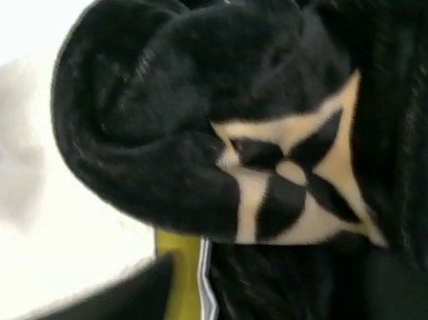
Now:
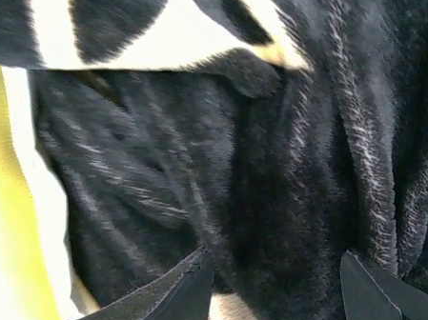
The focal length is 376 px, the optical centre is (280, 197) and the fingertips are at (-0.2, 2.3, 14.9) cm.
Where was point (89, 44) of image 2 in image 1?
[261, 233]
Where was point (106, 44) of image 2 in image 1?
[270, 233]
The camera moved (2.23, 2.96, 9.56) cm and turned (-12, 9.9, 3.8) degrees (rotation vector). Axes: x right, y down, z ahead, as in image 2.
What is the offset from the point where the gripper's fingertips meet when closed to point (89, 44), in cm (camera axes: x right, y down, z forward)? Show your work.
Same point in image 1: (261, 233)
Lens distortion: small
With the camera's turn undone = (261, 233) rotated by (12, -9.9, -3.8) degrees = (194, 157)
Parallax in y = 157 - 44 = 113 px
Pixels from centre = 157 - 197 = -40 px
Depth = (focal length * move down - pixels from centre * move ahead) / parallax = (376 * 2.96 - (-40) * 9.56) / 113 = (1112.96 - (-382.4)) / 113 = 1495.36 / 113 = 13.2 cm
Right of the camera ≈ -6.8 cm
Down from the camera ≈ -5.5 cm
From the fingertips = (right, down, depth) - fingertips = (-6.8, -5.5, 13.2) - (-0.2, 2.3, 14.9) = (-6.6, -7.8, -1.7) cm
Between the fingers? no
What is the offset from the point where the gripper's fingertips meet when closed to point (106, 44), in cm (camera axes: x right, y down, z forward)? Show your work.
Same point in image 1: (270, 233)
Lens distortion: small
With the camera's turn undone = (270, 233) rotated by (12, -9.9, -3.8) degrees = (204, 157)
Parallax in y = 157 - 44 = 113 px
Pixels from centre = 157 - 197 = -40 px
Depth = (focal length * move down - pixels from centre * move ahead) / parallax = (376 * 2.96 - (-40) * 9.56) / 113 = (1112.96 - (-382.4)) / 113 = 1495.36 / 113 = 13.2 cm
Right of the camera = (x - centre x) * depth / focal length = (106 - 280) * 13.2 / 376 = -6.1 cm
Down from the camera = (y - centre y) * depth / focal length = (44 - 197) * 13.2 / 376 = -5.4 cm
From the fingertips = (right, down, depth) - fingertips = (-6.1, -5.4, 13.2) - (-0.2, 2.3, 14.9) = (-5.9, -7.7, -1.7) cm
Between the fingers? no
